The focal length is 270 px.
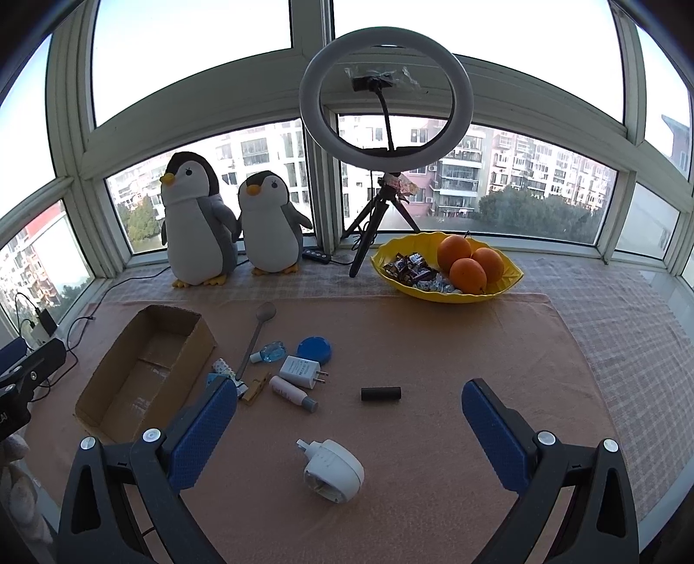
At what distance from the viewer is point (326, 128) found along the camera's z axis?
351mm

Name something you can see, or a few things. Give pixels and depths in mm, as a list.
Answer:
- black cylinder (380,395): 326 mm
- white round plug adapter (332,470): 218 mm
- cardboard box (143,368): 365 mm

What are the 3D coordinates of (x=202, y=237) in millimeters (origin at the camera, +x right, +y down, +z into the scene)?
(-305, -134, 492)

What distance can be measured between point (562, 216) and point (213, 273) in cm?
93.2

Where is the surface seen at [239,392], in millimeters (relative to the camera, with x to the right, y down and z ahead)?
(-151, 126, 335)

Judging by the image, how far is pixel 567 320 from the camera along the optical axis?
40.8 centimetres

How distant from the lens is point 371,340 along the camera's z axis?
410 mm

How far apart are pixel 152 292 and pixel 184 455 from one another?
661 millimetres

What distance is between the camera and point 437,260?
1.734ft

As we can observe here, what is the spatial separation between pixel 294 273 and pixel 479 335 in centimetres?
38.2

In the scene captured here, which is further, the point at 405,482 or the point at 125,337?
the point at 125,337

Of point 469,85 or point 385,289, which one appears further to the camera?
point 385,289

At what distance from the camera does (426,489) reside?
0.236 m

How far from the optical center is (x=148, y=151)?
431 millimetres

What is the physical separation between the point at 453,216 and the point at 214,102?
592 mm

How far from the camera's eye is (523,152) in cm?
46.9

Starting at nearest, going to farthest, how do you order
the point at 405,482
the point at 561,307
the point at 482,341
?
the point at 405,482 < the point at 482,341 < the point at 561,307

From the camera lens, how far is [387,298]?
1.584 ft
